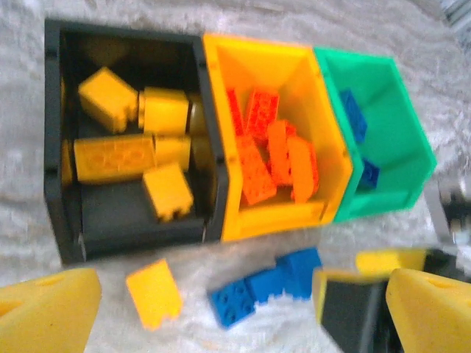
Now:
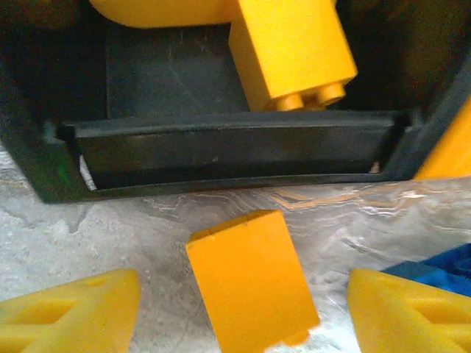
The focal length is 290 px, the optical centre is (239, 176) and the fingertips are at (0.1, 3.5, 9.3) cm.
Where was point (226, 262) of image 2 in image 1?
[142, 286]
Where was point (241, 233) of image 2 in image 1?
[148, 272]
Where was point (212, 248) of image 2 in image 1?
[136, 280]
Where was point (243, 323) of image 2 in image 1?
[151, 311]
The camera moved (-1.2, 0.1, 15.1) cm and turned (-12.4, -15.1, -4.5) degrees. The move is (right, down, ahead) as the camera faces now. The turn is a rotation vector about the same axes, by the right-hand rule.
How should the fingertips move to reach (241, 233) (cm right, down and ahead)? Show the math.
In image 1: (148, 272)
Lens distortion: small
With the camera's turn undone = (148, 272) rotated by (12.4, 15.1, 4.5) degrees = (225, 199)
Disparity in y = 199 - 233 = -34 px
Pixels from centre = 199 - 176 = 23 px
Depth = (focal length × move down - pixels from centre × move ahead) / disparity = (290 × 0.1 - 23 × 15.1) / (-34) = (29 - 347.3) / (-34) = -318.3 / (-34) = 9.4 cm
Right of the camera = (x - centre x) × depth / focal length = (241 - 239) × 9.4 / 290 = 0.1 cm
Down from the camera = (y - centre y) × depth / focal length = (233 - 176) × 9.4 / 290 = 1.8 cm
Offset = (right, down, depth) - fingertips = (0.1, 1.8, 9.4) - (0.1, 3.5, 9.3) = (0.0, -1.7, 0.1) cm
Would the fingertips close on that exact spot? maybe
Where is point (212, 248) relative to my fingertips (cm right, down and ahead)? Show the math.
In image 1: (136, 280)
Lens distortion: small
With the camera's turn undone = (136, 280) rotated by (12.4, 15.1, 4.5) degrees = (215, 205)
Disparity in y = 205 - 248 = -43 px
Pixels from centre = 205 - 176 = 29 px
Depth = (focal length × move down - pixels from centre × move ahead) / disparity = (290 × 0.1 - 29 × 15.1) / (-43) = (29 - 437.9) / (-43) = -408.9 / (-43) = 9.5 cm
Right of the camera = (x - centre x) × depth / focal length = (212 - 239) × 9.5 / 290 = -0.9 cm
Down from the camera = (y - centre y) × depth / focal length = (248 - 176) × 9.5 / 290 = 2.4 cm
Offset = (right, down, depth) - fingertips = (-0.9, 2.4, 9.5) - (0.1, 3.5, 9.3) = (-1.0, -1.1, 0.2) cm
Would the fingertips close on that exact spot? maybe
